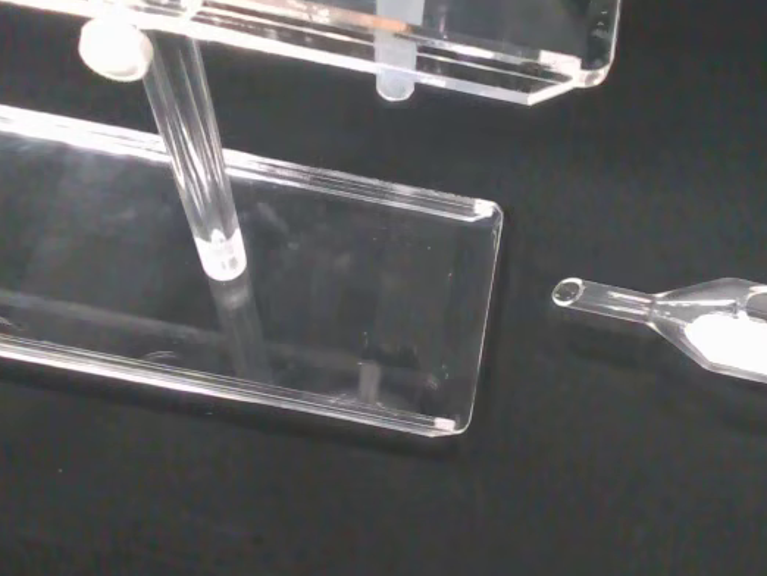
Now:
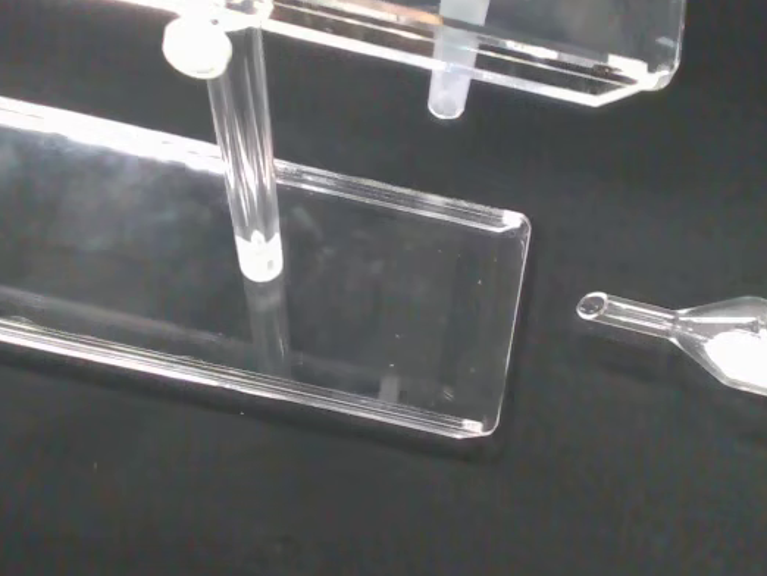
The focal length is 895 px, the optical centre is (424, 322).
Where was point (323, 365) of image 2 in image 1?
[292, 363]
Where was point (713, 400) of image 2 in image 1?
[695, 384]
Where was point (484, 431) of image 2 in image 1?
[456, 429]
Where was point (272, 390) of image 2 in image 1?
[240, 392]
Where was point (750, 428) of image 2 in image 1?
[732, 413]
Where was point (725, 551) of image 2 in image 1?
[707, 541]
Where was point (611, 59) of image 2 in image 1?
[543, 55]
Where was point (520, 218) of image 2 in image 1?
[492, 206]
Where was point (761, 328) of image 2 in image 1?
[740, 310]
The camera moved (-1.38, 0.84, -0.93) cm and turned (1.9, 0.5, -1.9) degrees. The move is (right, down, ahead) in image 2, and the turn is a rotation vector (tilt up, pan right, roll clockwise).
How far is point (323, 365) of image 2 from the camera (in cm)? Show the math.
Same point in image 1: (292, 363)
Lens distortion: small
With the camera's turn undone = (292, 363) rotated by (-1.9, -0.5, 1.9) degrees = (282, 388)
Shift in x = 282 - 323 = -41 px
Pixels from centre = 282 - 424 = -142 px
Depth = (focal length × move right - pixels from centre × move ahead) / shift = (895 × (-1.38) - (-142) × (-0.93)) / (-41) = (-1235.1 - 132.06) / (-41) = -1367.16 / (-41) = 33.3 cm
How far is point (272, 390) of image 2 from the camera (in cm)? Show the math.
Same point in image 1: (240, 392)
Lens distortion: small
With the camera's turn undone = (240, 392) rotated by (-1.9, -0.5, 1.9) degrees = (229, 416)
Shift in x = 229 - 272 = -43 px
Pixels from centre = 229 - 424 = -195 px
Depth = (focal length × move right - pixels from centre × move ahead) / shift = (895 × (-1.38) - (-195) × (-0.93)) / (-43) = (-1235.1 - 181.35) / (-43) = -1416.45 / (-43) = 32.9 cm
